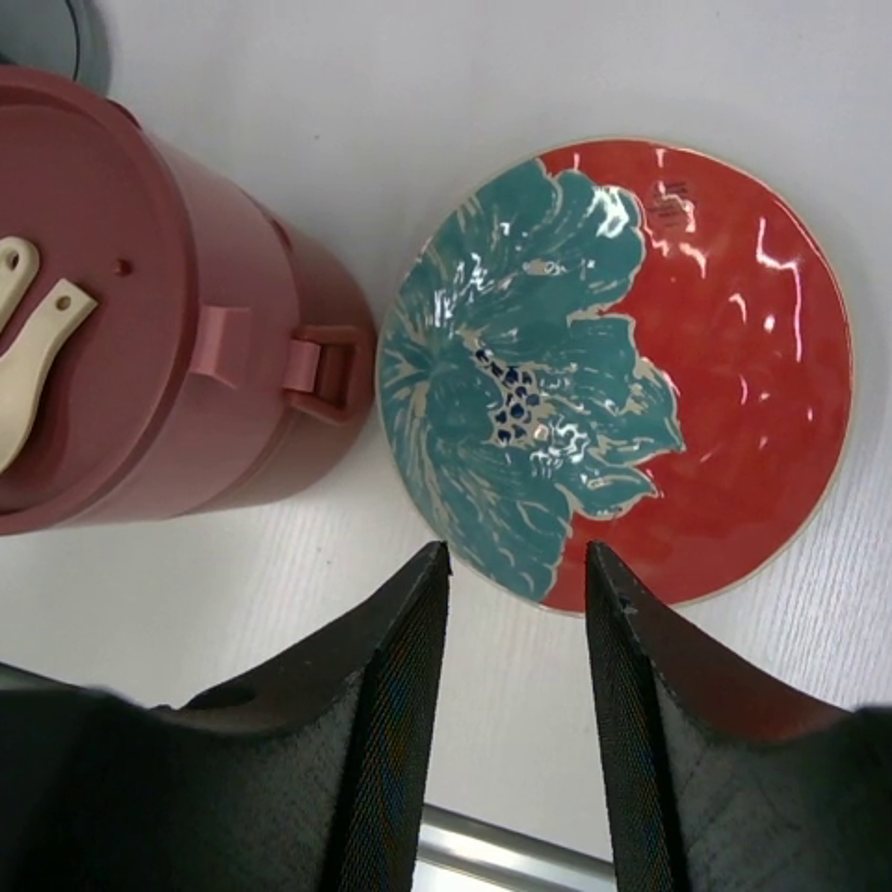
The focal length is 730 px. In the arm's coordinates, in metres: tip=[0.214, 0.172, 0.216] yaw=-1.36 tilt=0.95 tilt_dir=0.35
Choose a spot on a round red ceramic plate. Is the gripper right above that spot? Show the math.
Round red ceramic plate: pixel (614, 361)
Spot straight below the gripper: (596, 522)
Error right in the image ≈ 0.009 m
Error up in the image ≈ 0.075 m
Image right, in the arm's axes = (cos(yaw), sin(yaw)) = (cos(-1.36), sin(-1.36)) = (0.209, -0.978)
Image up, in the arm's axes = (-sin(yaw), cos(yaw)) = (0.978, 0.209)
Move = error right × image right + error up × image up = 0.009 × (0.209, -0.978) + 0.075 × (0.978, 0.209) = (0.075, 0.007) m
Goal = tip + move = (0.214, 0.172) + (0.075, 0.007) = (0.289, 0.179) m
Length of the move = √(0.075² + 0.007²) = 0.075 m
Lined up (within 0.02 m)? 0.075 ≥ 0.02, so no
